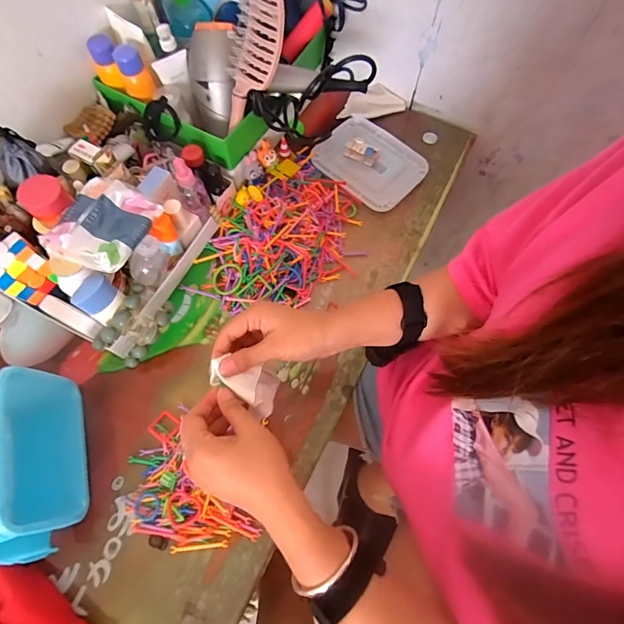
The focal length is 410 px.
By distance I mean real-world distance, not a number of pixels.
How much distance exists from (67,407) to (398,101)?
2.268 ft

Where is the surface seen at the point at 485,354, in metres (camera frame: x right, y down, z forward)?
(0.138, 0.033, 0.329)

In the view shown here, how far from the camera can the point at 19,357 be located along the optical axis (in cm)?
59.0

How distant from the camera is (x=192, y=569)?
482 millimetres

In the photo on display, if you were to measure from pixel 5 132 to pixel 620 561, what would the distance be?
65.6 cm

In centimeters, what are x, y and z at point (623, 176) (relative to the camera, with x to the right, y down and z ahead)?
(17.4, -7.6, 22.6)

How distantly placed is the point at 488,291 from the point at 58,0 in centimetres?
60.8

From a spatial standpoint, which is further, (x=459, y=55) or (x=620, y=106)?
(x=459, y=55)

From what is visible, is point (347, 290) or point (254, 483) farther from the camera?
point (347, 290)

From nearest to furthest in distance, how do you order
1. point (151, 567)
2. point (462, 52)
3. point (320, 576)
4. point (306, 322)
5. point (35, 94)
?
point (320, 576)
point (306, 322)
point (151, 567)
point (35, 94)
point (462, 52)

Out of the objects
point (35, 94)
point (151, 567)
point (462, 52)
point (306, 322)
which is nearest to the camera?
point (306, 322)

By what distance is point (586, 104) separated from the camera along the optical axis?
56.9cm

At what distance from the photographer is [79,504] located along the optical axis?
493 millimetres

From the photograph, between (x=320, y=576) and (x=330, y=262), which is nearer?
(x=320, y=576)

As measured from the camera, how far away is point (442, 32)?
1.912 ft

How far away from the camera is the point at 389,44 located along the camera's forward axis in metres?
0.630

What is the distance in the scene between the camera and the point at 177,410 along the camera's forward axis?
0.543m

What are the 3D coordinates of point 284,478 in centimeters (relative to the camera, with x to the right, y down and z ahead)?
(-2.2, 13.8, 35.1)

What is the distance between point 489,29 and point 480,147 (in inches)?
7.84

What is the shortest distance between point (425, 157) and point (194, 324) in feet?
1.506

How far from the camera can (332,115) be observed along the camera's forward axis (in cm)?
71.7

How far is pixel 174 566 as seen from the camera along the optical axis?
484mm

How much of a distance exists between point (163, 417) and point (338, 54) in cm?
63.1
